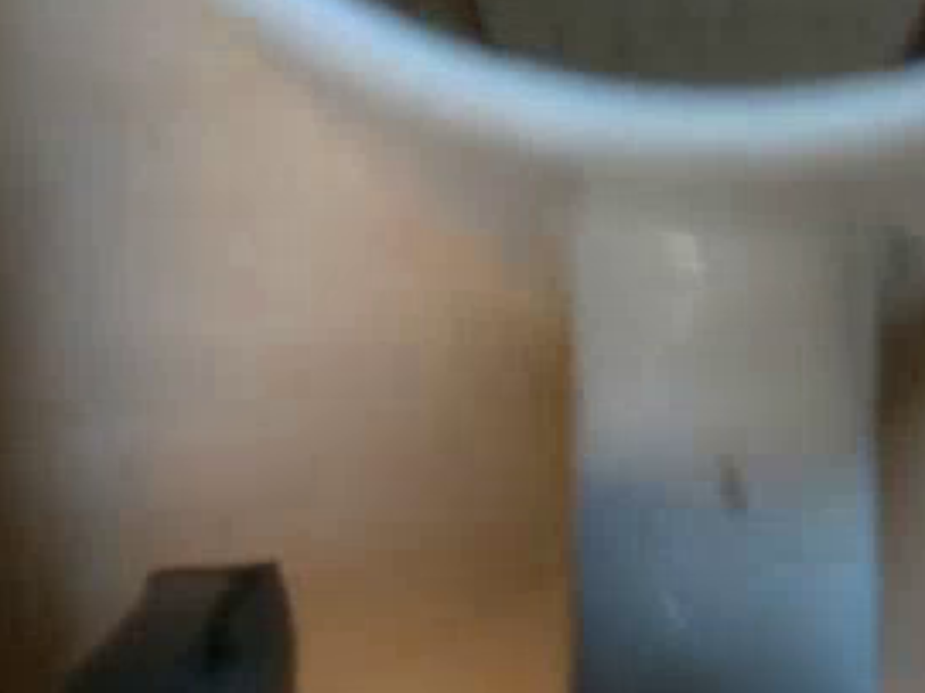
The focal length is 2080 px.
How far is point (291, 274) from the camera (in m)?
0.195
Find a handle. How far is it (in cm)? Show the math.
Position in the image: (725, 575)
Endpoints: (574, 586), (874, 589)
Span in pixels = √((874 − 574)² + (589 − 586)²) = 300 px
Real span ≈ 1.6 cm
Depth = focal length × real span / span in pixels = 2080 × 1.6 / 300 = 11.1 cm
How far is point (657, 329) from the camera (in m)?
0.112
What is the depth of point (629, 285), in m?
0.112
